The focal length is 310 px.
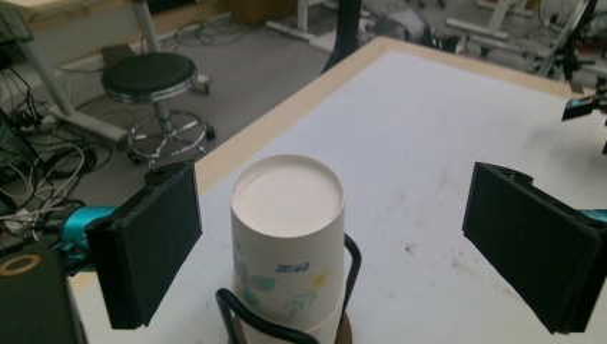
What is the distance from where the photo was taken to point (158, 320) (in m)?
0.29

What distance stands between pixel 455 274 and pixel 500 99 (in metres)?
0.41

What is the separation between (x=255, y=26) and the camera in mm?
2508

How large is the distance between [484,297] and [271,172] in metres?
0.28

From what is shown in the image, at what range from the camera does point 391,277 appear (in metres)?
0.32

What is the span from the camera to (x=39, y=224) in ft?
3.60

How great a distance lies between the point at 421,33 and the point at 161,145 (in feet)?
5.44

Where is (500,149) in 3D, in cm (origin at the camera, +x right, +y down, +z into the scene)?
(30.1, -3.4, 47.3)

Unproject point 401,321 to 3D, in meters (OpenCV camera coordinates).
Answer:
(0.092, 0.140, 0.290)

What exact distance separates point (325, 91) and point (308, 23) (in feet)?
6.91

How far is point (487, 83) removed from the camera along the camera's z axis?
621 mm

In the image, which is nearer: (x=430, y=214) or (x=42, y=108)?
(x=430, y=214)

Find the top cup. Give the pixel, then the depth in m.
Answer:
(288, 215), 0.134 m

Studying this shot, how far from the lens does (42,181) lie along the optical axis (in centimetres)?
128.2

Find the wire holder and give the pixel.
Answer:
(352, 265)

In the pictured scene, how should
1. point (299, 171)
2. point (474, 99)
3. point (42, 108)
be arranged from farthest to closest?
point (42, 108)
point (474, 99)
point (299, 171)

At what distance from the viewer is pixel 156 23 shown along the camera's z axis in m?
2.32

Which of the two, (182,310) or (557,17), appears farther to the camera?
(557,17)

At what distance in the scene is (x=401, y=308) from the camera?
29.8cm
